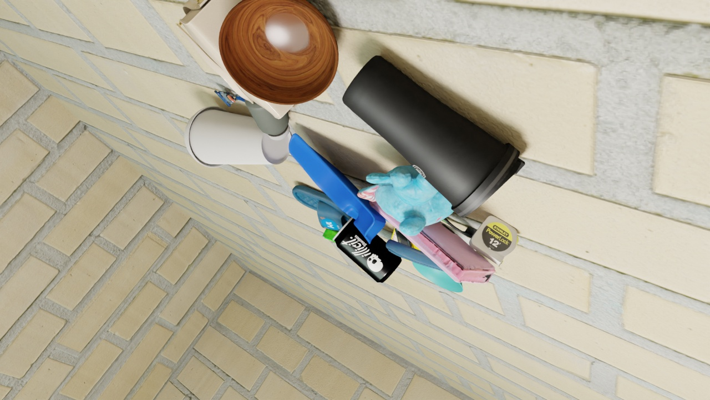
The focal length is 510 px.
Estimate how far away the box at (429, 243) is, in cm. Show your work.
Opposite edges: (375, 202), (470, 282)
True size across the line of sight ≈ 20.6 cm
Apparent size = √((470 − 375)² + (282 − 202)²) = 124 px
Depth = focal length × true size / apparent size = 510 × 20.6 / 124 = 84.7 cm
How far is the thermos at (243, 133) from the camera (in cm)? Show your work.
Opposite edges: (185, 136), (291, 136)
True size across the line of sight ≈ 21.8 cm
Apparent size = 291 − 185 = 106 px
Depth = focal length × true size / apparent size = 510 × 21.8 / 106 = 104.9 cm
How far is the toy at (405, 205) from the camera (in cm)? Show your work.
Opposite edges: (372, 172), (434, 223)
True size across the line of sight ≈ 11.8 cm
Apparent size = √((434 − 372)² + (223 − 172)²) = 80 px
Depth = focal length × true size / apparent size = 510 × 11.8 / 80 = 75.2 cm
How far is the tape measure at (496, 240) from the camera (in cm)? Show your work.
Opposite edges: (478, 228), (511, 251)
True size across the line of sight ≈ 6.5 cm
Apparent size = √((511 − 478)² + (251 − 228)²) = 40 px
Depth = focal length × true size / apparent size = 510 × 6.5 / 40 = 82.9 cm
